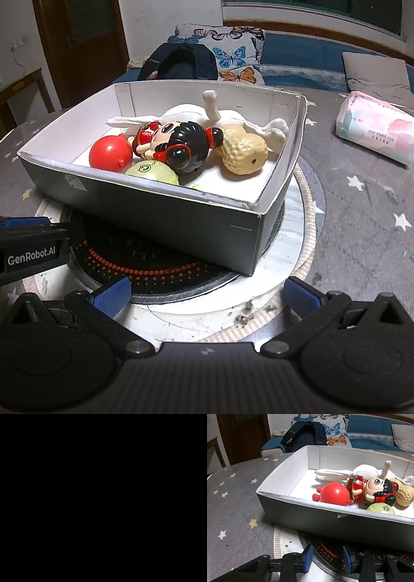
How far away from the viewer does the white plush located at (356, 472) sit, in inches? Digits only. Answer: 9.9
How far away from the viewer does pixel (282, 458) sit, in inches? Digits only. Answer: 18.3
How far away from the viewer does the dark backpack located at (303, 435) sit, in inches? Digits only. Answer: 44.3
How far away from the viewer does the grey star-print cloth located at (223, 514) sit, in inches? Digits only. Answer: 10.8
